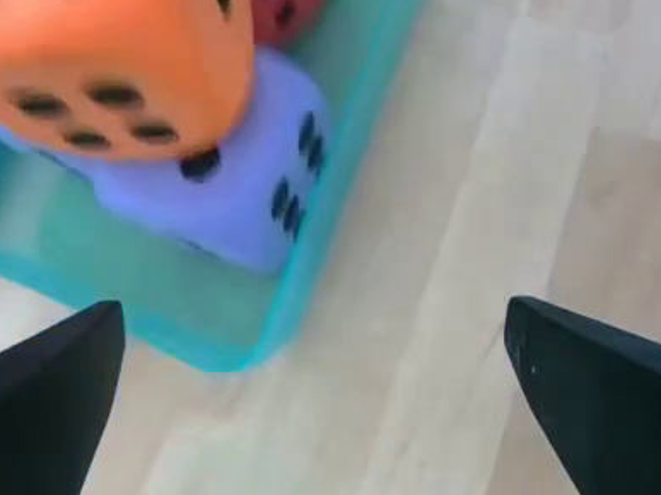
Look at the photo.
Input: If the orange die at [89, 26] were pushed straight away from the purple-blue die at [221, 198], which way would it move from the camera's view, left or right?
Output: left
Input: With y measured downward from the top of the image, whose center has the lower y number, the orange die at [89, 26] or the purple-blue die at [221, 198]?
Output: the orange die
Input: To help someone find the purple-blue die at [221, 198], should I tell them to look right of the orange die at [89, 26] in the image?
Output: yes
